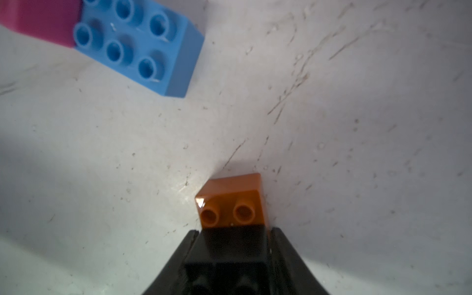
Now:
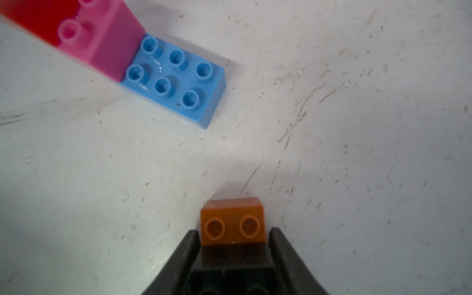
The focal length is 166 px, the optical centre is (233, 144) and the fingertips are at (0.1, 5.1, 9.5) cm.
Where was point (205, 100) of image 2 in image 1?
[168, 66]
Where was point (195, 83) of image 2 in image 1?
[154, 44]
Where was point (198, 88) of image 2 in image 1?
[157, 51]
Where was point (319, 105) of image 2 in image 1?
[328, 63]
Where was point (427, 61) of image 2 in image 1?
out of view
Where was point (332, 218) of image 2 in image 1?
[323, 202]
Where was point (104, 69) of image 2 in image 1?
[43, 35]
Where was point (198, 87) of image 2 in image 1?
[158, 49]
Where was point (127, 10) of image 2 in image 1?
out of view
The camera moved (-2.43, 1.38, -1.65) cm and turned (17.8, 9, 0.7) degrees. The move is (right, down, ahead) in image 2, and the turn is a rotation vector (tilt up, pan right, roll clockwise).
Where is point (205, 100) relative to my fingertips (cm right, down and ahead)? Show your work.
Same point in image 1: (168, 66)
Lens distortion: small
Without the rotation = (168, 66) rotated by (-17.8, -9, -0.7) degrees = (143, 120)
Parallax in x = 143 − 205 = -62 px
Pixels from centre = 143 − 233 = -90 px
Depth = (focal length × move right − pixels from centre × move ahead) / parallax = (166 × (-2.43) − (-90) × (-1.65)) / (-62) = (-403.38 − 148.5) / (-62) = -551.88 / (-62) = 8.9 cm
Right of the camera ≈ -1.5 cm
Down from the camera ≈ -2.2 cm
Offset = (right, down, depth) − fingertips = (-1.5, -2.2, 8.9) − (0.1, 5.1, 9.5) = (-1.6, -7.3, -0.6) cm
Would the fingertips close on that exact spot? no
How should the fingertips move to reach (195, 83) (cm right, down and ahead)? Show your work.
Same point in image 1: (154, 44)
Lens distortion: small
Without the rotation = (154, 44) rotated by (-17.8, -9, -0.7) degrees = (131, 101)
Parallax in x = 131 − 195 = -64 px
Pixels from centre = 131 − 233 = -102 px
Depth = (focal length × move right − pixels from centre × move ahead) / parallax = (166 × (-2.43) − (-102) × (-1.65)) / (-64) = (-403.38 − 168.3) / (-64) = -571.68 / (-64) = 8.9 cm
Right of the camera ≈ -2.0 cm
Down from the camera ≈ -3.0 cm
Offset = (right, down, depth) − fingertips = (-2.0, -3.0, 8.9) − (0.1, 5.1, 9.5) = (-2.1, -8.1, -0.6) cm
Would the fingertips close on that exact spot? no
